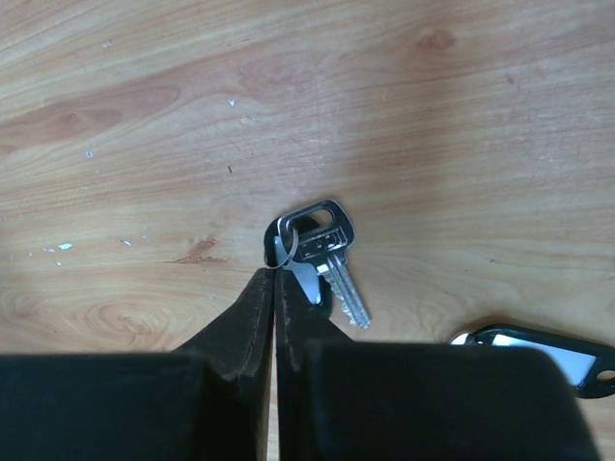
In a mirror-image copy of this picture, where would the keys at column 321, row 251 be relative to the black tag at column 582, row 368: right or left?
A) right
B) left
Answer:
A) right
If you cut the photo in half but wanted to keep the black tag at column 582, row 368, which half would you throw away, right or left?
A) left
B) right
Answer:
A) left
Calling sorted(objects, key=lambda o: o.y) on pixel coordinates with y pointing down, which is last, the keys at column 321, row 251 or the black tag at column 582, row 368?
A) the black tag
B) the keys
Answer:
A) the black tag
